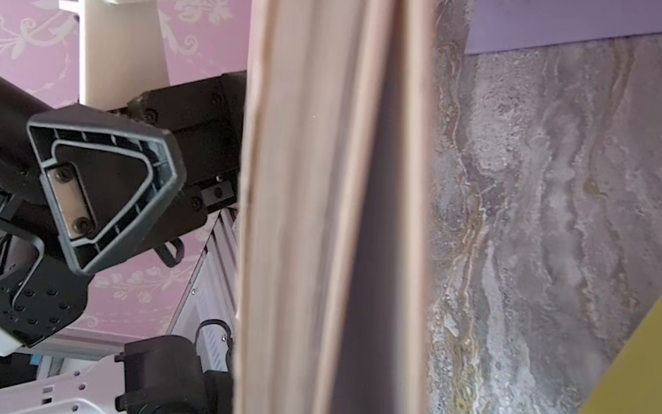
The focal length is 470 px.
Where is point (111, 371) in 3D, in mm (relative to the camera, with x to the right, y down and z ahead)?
(-203, 141, 406)

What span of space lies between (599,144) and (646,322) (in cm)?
9.6

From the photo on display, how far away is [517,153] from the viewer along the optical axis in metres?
0.329

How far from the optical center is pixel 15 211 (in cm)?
26.2

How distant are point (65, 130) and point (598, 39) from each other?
29.1 cm

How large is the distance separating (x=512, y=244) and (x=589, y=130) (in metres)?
0.072

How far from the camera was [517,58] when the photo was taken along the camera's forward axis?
347mm

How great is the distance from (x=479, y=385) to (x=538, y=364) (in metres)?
0.041

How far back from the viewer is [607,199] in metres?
0.279

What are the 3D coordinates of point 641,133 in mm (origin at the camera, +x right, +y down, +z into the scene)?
(156, -34, 273)

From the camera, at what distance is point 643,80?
280 millimetres

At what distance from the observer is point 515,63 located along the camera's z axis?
1.138 feet

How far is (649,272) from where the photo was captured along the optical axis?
254mm

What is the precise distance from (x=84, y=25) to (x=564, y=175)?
26.9cm

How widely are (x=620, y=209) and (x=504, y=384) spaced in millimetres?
110

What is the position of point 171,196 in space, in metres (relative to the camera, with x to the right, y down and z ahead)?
(-0.057, -0.004, 0.162)

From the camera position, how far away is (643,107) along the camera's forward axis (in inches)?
10.87

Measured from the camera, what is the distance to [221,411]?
0.442 metres
